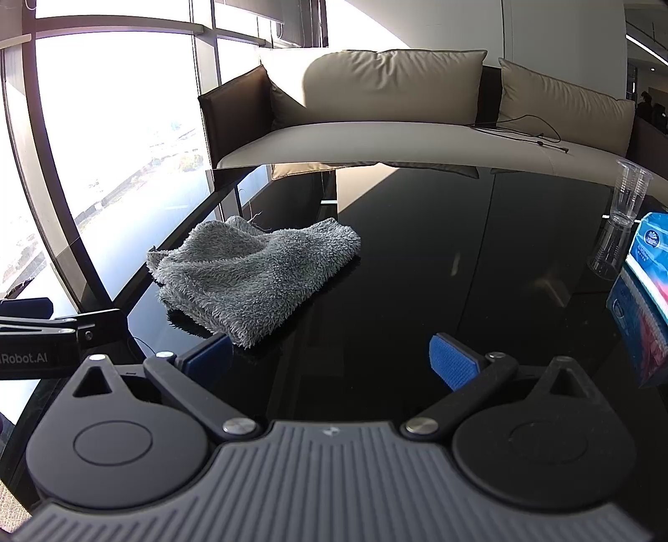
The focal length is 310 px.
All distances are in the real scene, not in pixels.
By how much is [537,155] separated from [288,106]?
102.3 cm

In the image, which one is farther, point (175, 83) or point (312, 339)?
point (175, 83)

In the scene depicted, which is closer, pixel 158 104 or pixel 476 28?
pixel 476 28

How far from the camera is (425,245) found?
317 millimetres

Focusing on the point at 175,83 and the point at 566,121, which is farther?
the point at 175,83

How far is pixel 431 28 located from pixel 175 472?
5.908 feet

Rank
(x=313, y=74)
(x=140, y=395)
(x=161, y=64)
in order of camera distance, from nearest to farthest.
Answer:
(x=140, y=395), (x=313, y=74), (x=161, y=64)

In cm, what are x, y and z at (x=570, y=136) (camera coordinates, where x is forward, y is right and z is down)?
(114.4, 121.0, -68.5)

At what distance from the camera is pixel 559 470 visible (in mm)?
36

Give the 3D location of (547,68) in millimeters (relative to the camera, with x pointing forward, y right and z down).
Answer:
(1180, 1212, -1155)

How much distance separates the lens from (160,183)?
57.3 cm

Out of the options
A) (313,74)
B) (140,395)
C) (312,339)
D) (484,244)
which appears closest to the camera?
(140,395)

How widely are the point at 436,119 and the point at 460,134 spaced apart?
0.319 metres

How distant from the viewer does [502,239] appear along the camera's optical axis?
1.049 ft

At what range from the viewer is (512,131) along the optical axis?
1111mm

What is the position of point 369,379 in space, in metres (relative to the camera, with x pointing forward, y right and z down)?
(0.190, 0.021, 0.071)

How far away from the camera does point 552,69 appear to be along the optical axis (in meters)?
1.174

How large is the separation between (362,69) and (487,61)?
2.535 feet

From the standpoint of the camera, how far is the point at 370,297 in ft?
0.837

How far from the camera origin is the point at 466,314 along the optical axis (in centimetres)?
23.2

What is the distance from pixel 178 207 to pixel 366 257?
0.340 metres

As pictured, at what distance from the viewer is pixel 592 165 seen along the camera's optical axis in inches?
30.67

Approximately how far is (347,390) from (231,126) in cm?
94.9
